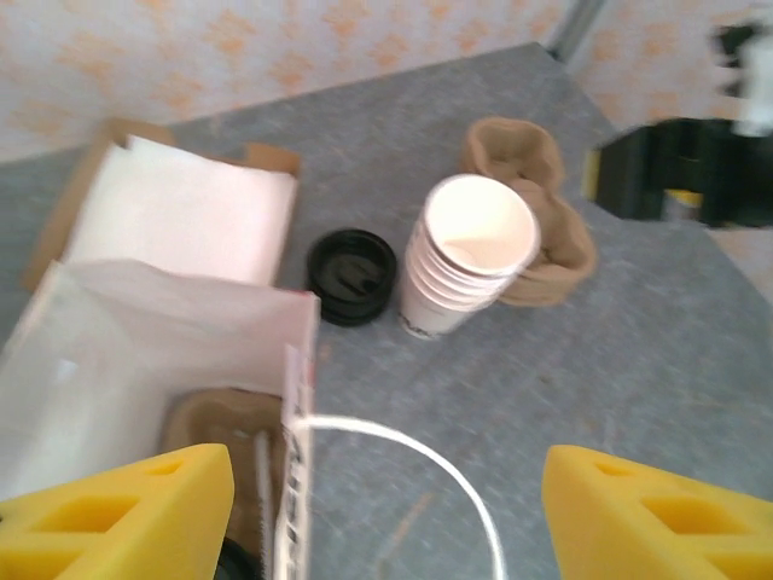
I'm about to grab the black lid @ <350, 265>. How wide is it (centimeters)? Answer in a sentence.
Measured across, the black lid @ <350, 265> comes to 8.6 centimeters.
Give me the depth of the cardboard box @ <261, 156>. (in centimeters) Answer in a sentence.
The cardboard box @ <261, 156> has a depth from the camera of 52.6 centimeters.
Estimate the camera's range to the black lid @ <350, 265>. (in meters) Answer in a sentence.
In this image, the depth of the black lid @ <350, 265> is roughly 0.483 meters.
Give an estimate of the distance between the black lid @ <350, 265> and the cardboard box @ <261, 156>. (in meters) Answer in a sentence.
In the real scene, the black lid @ <350, 265> and the cardboard box @ <261, 156> are separated by 0.166 meters, point to point.
